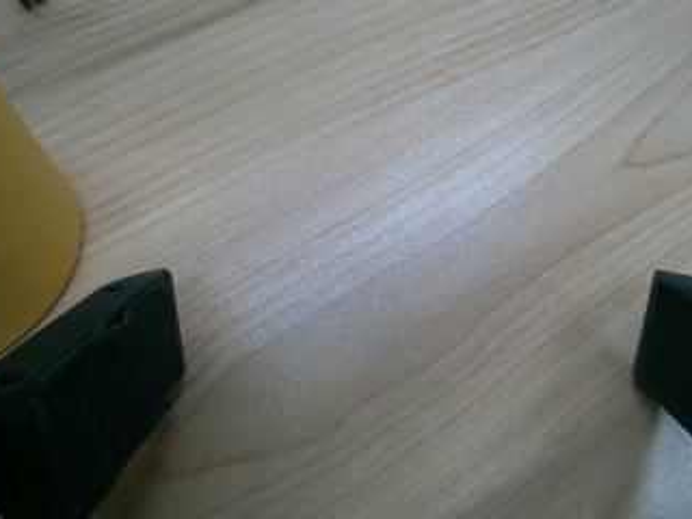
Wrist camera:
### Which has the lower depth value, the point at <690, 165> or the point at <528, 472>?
the point at <528, 472>

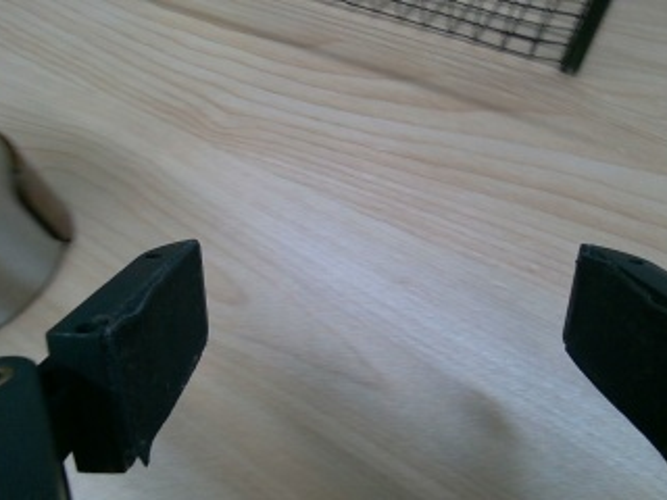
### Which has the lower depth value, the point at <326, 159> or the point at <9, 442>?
the point at <9, 442>

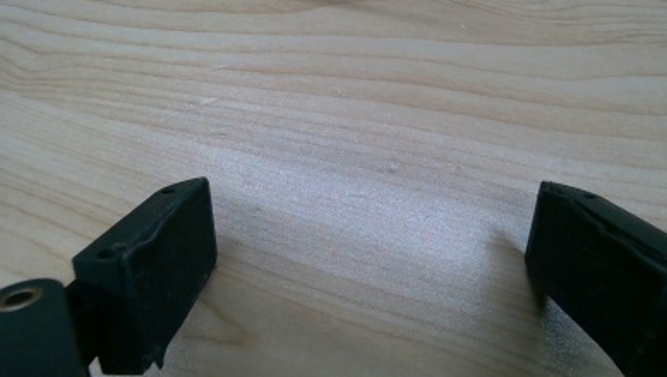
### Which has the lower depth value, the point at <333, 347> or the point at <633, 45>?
the point at <333, 347>

